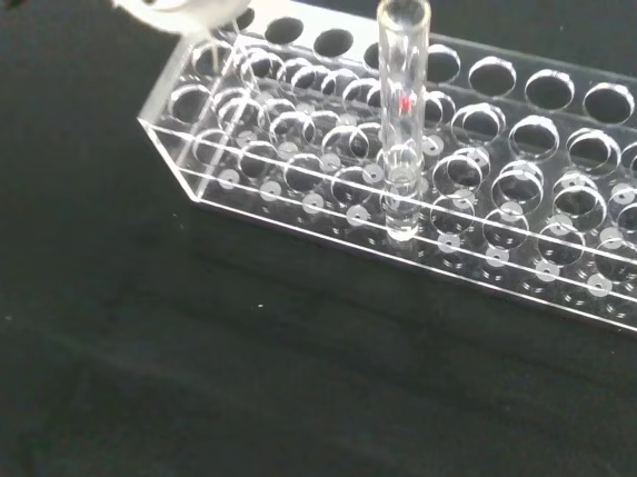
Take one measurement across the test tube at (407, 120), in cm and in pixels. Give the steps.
True size ≈ 1.6 cm
Edge pixels: (381, 120), (424, 120)
Apparent size = 424 − 381 = 43 px
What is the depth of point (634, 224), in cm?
29.1
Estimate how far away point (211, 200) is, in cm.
35.5
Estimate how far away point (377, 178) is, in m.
0.313
